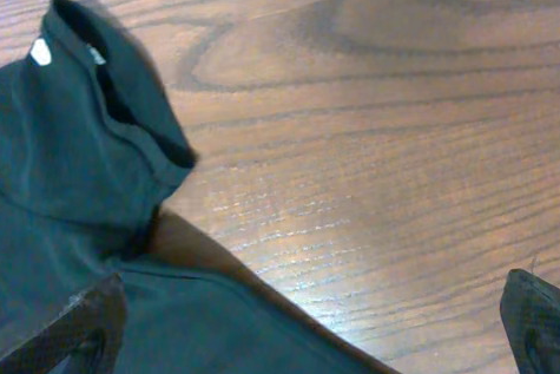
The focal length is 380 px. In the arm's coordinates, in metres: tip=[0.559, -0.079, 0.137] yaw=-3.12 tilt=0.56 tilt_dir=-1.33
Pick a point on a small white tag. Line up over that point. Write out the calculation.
Small white tag: pixel (39, 50)
Spot straight below the gripper: (342, 246)
Error right in the picture: about -0.217 m
Error up in the picture: about 0.135 m
Picture right, in the arm's axes = (cos(yaw), sin(yaw)) = (cos(-3.12), sin(-3.12)) = (-1.000, -0.022)
Picture up, in the arm's axes = (-sin(yaw), cos(yaw)) = (0.022, -1.000)
Move = error right * picture right + error up * picture up = -0.217 * (-1.000, -0.022) + 0.135 * (0.022, -1.000) = (0.220, -0.130) m
Target = tip + move = (0.559, -0.079) + (0.220, -0.130) = (0.779, -0.209) m
Distance to move = sqrt(0.220^2 + (-0.130)^2) = 0.256 m
Already lined up (within 0.02 m)? 0.256 >= 0.02, so no
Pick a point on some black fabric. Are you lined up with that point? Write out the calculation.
Black fabric: pixel (63, 152)
Spot straight below the gripper: (342, 246)
Error right in the picture: about -0.193 m
Error up in the picture: about 0.060 m
Picture right, in the arm's axes = (cos(yaw), sin(yaw)) = (cos(-3.12), sin(-3.12)) = (-1.000, -0.022)
Picture up, in the arm's axes = (-sin(yaw), cos(yaw)) = (0.022, -1.000)
Move = error right * picture right + error up * picture up = -0.193 * (-1.000, -0.022) + 0.060 * (0.022, -1.000) = (0.194, -0.056) m
Target = tip + move = (0.559, -0.079) + (0.194, -0.056) = (0.753, -0.135) m
Distance to move = sqrt(0.194^2 + (-0.056)^2) = 0.202 m
Lined up (within 0.02 m)? 0.202 >= 0.02, so no
